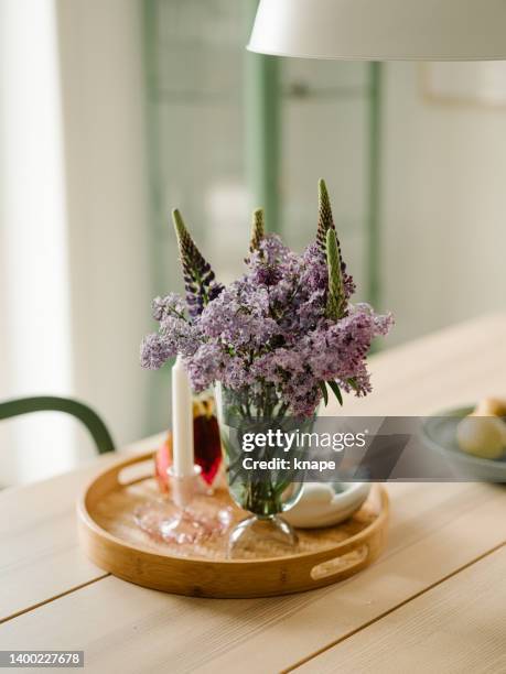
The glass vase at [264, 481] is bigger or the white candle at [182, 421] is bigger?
The glass vase, I'd say.
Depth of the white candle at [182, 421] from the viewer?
The depth is 196 cm.
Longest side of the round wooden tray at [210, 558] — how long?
It's about 37 cm long.
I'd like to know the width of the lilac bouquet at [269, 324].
Probably around 27 cm.
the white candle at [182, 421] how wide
I'd estimate 3 cm.
